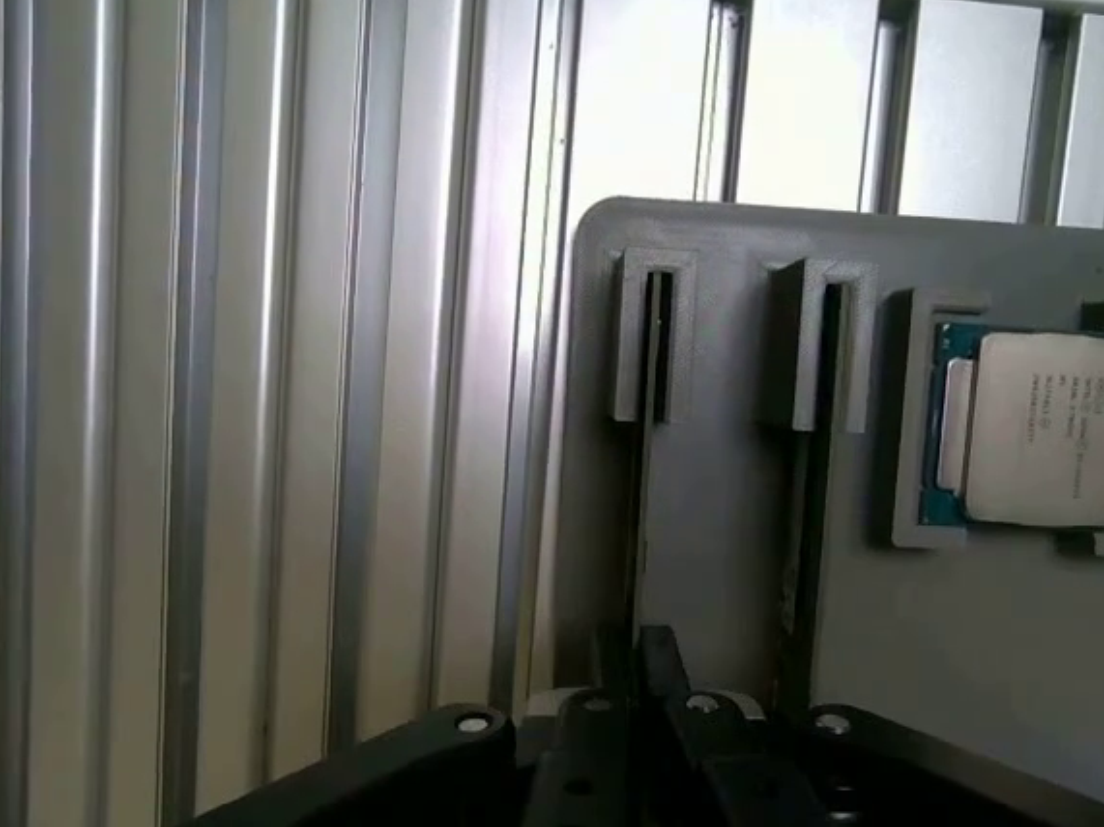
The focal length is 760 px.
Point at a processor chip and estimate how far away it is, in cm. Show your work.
Pixel: (1056, 395)
Endpoints: (1044, 526), (1063, 334)
Size in pixels = sqrt((1063 - 1044)**2 + (526 - 334)**2) = 193 px
Actual size ~ 4.3 cm
Depth = focal length * actual size / size in pixels = 760 * 4.3 / 193 = 16.9 cm
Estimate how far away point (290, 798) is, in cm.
8.5
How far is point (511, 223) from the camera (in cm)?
17.7
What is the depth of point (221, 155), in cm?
17.3
